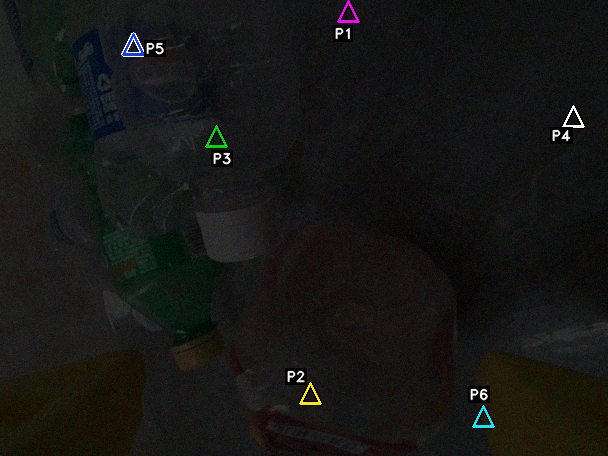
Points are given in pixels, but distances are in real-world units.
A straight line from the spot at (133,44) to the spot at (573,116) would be 12 cm long.
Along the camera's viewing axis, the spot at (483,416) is 9 cm out.
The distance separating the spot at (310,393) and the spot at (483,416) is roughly 4 cm.
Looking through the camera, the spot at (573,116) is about 9 cm away.
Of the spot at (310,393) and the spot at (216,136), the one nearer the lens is the spot at (310,393).
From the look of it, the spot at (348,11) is 12 cm from the camera.
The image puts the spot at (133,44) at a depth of 12 cm.
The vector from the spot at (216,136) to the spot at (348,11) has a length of 6 cm.
